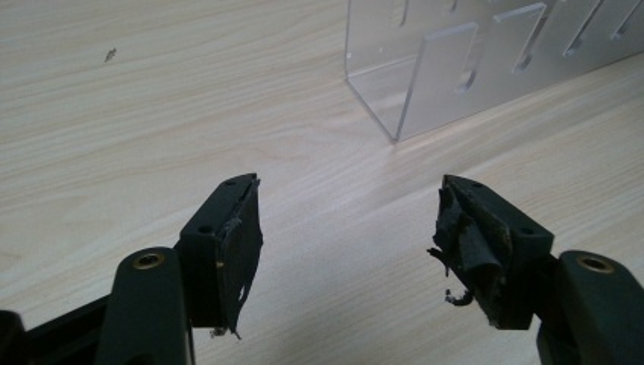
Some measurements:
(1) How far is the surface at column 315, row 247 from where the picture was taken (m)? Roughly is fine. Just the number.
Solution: 0.17
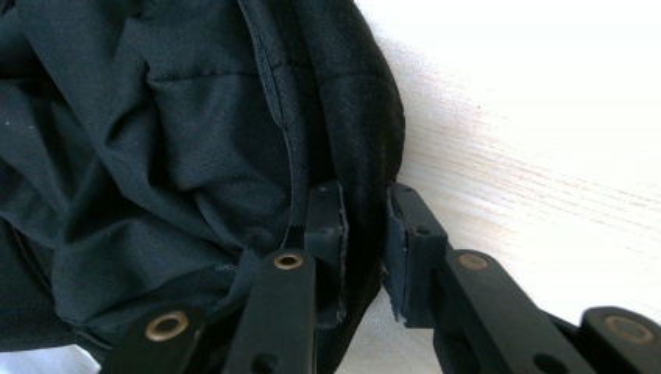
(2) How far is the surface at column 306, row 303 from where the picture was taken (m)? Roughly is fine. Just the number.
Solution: 0.06
